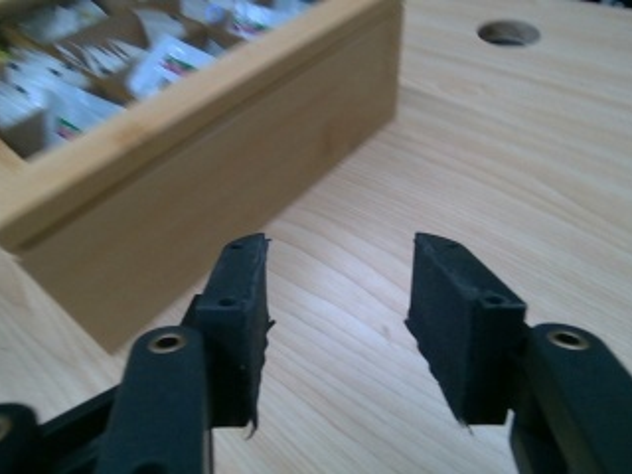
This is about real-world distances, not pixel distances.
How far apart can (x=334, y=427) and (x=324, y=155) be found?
0.484 feet

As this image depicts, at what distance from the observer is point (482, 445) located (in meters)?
0.161

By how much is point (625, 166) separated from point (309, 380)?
0.218 meters

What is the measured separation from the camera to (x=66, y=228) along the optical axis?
14.7cm

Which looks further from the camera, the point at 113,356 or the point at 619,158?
the point at 619,158

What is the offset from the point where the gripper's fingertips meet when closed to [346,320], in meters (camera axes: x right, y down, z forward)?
(0.009, 0.030, 0.086)

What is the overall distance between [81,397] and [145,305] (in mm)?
47

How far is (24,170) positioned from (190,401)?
12.9 centimetres

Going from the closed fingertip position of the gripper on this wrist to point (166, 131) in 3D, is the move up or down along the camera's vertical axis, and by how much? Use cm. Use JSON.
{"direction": "up", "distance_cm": 4.8}

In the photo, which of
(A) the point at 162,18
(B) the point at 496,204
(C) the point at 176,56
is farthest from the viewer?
(A) the point at 162,18

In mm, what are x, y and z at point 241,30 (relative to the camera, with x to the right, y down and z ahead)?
(-42, -116, 240)

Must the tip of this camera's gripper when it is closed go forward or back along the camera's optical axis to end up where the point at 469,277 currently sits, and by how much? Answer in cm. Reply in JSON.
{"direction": "back", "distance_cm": 3.2}

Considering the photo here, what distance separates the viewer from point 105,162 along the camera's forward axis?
0.146 metres

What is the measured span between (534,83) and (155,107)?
0.271 metres

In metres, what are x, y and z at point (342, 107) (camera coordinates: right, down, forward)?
(0.015, -0.073, 0.242)

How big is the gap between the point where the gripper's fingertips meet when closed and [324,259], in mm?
109

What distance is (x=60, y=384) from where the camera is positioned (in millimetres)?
186

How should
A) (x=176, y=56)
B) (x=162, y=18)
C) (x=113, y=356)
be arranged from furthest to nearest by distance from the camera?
1. (x=162, y=18)
2. (x=176, y=56)
3. (x=113, y=356)

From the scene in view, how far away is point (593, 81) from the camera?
0.307 metres

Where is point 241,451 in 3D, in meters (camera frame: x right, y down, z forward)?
(-0.029, 0.083, 0.165)

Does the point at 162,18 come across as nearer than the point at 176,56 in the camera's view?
No

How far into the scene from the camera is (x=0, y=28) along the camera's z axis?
264 mm

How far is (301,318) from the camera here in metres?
0.200

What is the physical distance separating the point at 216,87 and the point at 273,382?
12.5cm

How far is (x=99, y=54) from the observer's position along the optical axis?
23.8 cm

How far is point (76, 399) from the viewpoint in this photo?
18.1 cm

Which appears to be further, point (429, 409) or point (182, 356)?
point (429, 409)
